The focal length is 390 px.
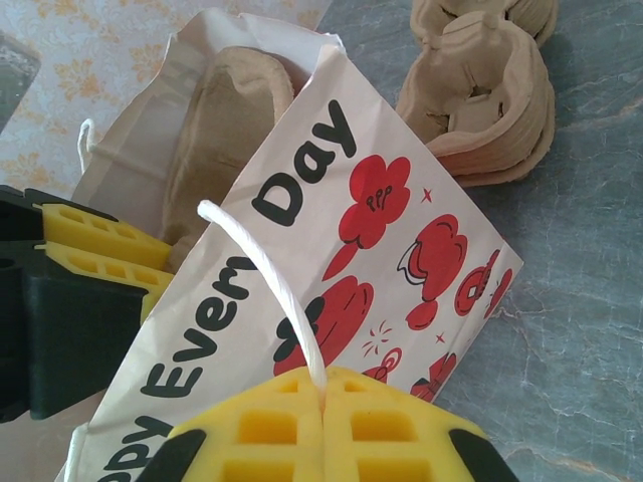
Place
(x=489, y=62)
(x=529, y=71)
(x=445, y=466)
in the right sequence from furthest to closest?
(x=489, y=62) → (x=529, y=71) → (x=445, y=466)

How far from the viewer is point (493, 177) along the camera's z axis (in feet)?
0.951

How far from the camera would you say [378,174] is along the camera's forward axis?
14.2 centimetres

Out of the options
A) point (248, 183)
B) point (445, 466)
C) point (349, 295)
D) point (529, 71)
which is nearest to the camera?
point (445, 466)

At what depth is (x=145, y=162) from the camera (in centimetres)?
20.6

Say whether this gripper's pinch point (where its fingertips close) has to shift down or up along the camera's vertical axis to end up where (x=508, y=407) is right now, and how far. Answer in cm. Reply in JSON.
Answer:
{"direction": "down", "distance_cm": 8.7}

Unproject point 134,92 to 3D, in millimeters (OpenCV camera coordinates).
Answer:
(-272, -206, 554)

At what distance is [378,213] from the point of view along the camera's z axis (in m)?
0.152

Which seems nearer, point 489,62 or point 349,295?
point 349,295

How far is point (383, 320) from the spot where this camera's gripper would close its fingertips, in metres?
0.097

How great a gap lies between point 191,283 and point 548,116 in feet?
0.915

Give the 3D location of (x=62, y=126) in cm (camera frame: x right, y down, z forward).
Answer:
(-35.0, -14.9, 51.7)

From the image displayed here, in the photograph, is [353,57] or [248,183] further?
[353,57]

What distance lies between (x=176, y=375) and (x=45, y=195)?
0.109m

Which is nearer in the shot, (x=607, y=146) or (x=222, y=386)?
(x=222, y=386)

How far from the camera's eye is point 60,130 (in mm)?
518

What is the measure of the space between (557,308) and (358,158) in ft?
0.754

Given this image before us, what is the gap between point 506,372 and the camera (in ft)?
0.949

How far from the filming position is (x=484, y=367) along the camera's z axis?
30.0 centimetres

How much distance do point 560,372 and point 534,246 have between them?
3.69 inches

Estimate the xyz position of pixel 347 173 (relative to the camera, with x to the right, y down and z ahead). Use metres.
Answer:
(0.007, -0.022, 0.133)

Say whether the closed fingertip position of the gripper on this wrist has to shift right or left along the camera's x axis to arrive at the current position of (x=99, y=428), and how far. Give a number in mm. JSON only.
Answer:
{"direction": "left", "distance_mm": 69}

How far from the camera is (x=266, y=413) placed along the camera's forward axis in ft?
0.229

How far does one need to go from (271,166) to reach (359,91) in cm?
3.8

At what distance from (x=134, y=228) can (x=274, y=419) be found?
152 mm

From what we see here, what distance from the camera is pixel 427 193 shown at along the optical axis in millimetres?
167

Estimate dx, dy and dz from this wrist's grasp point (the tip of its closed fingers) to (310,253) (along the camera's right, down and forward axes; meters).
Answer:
(-0.005, -0.030, 0.044)
